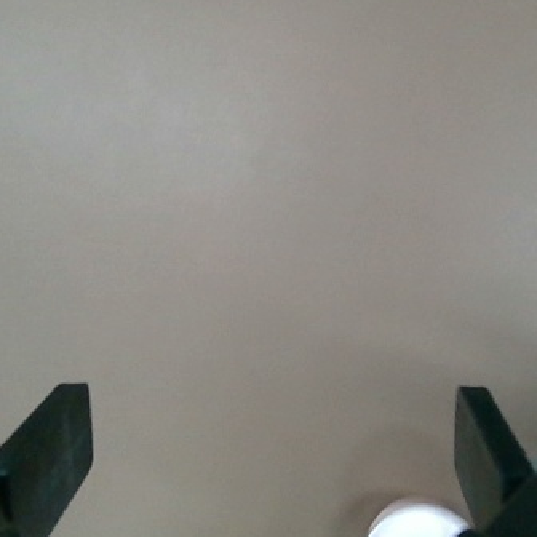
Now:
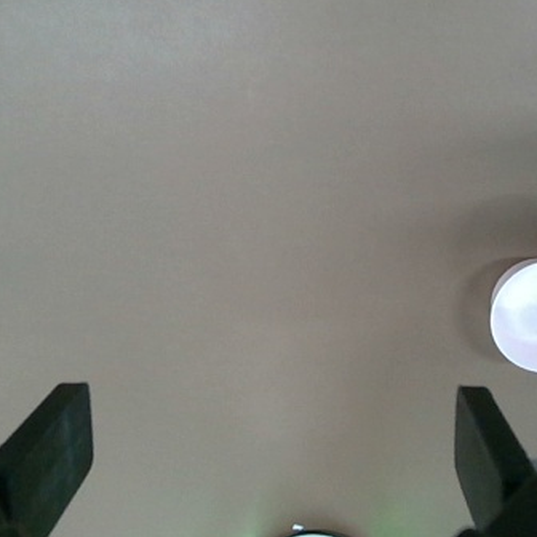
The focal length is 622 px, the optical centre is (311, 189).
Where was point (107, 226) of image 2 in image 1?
[30, 335]
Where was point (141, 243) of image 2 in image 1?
[56, 362]
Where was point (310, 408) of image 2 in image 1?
out of view
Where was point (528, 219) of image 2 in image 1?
[431, 455]
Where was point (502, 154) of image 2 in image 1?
[423, 384]
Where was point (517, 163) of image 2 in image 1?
[434, 397]
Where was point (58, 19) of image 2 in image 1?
[58, 134]
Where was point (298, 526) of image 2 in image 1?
out of view
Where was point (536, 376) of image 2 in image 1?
out of view
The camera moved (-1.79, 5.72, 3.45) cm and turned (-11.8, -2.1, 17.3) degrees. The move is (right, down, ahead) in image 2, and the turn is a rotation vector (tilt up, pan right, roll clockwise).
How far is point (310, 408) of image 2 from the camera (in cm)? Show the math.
Same point in image 1: out of view, so can't triangulate
Depth: about 68.5 cm
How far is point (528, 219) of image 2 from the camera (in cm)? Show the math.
Same point in image 1: (431, 455)
Lens distortion: small
Without the rotation = (431, 455) rotated by (11.8, 2.1, -17.3) degrees = (499, 270)
Parallax in y = 270 - 219 = 51 px
Pixels from centre = 270 - 189 = 81 px
Depth = (focal length * move down - pixels from centre * move ahead) / parallax = (622 * 5.72 - 81 * 3.45) / 51 = (3557.84 - 279.45) / 51 = 3278.39 / 51 = 64.3 cm
